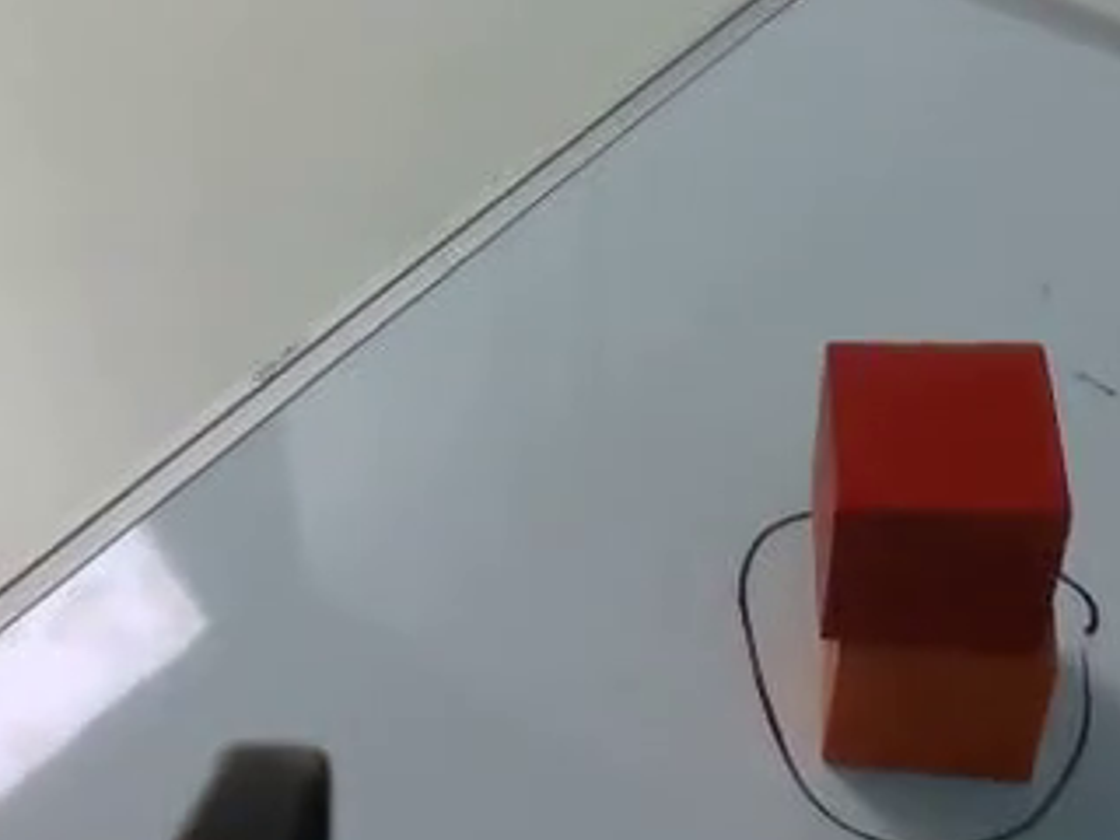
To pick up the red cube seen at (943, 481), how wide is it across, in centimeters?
5.2 cm
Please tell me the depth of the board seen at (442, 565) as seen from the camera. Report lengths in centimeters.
57.8 cm
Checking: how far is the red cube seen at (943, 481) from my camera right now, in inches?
18.0 in
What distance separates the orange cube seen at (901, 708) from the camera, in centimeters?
50.1 cm
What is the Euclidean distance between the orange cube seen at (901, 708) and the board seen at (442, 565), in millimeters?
133 mm
